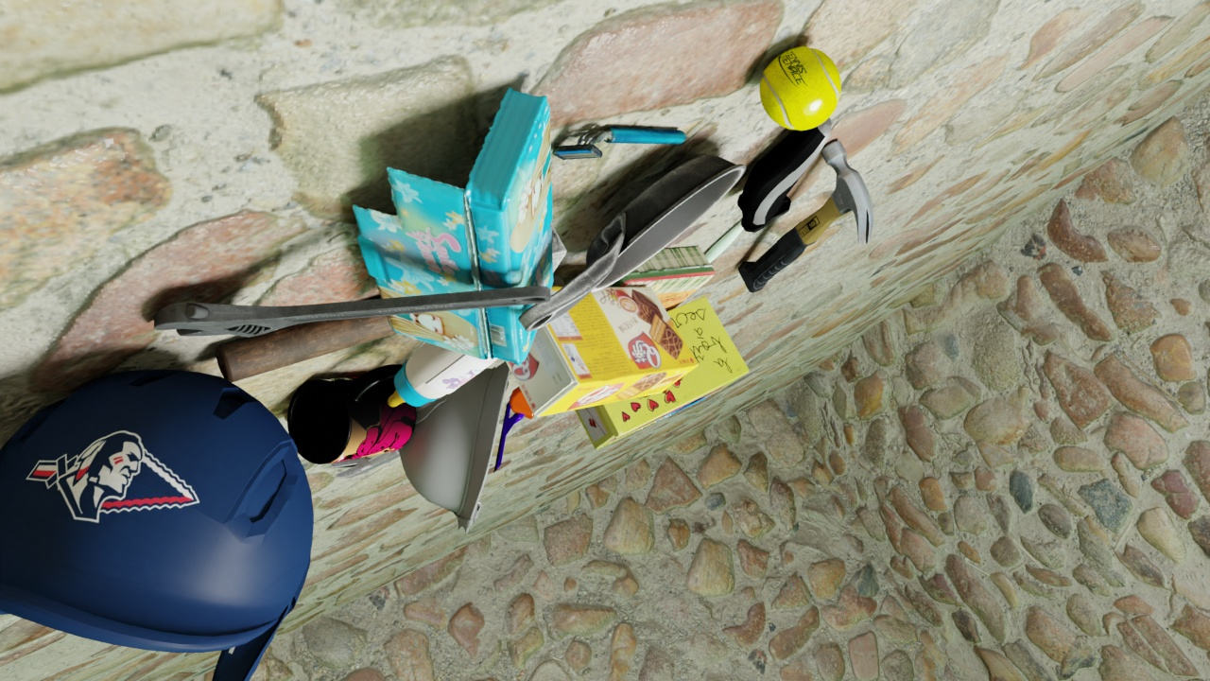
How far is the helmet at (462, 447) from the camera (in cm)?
97.7
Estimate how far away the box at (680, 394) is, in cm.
110.3
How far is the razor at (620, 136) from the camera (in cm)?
69.9
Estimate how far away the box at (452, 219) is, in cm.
63.9
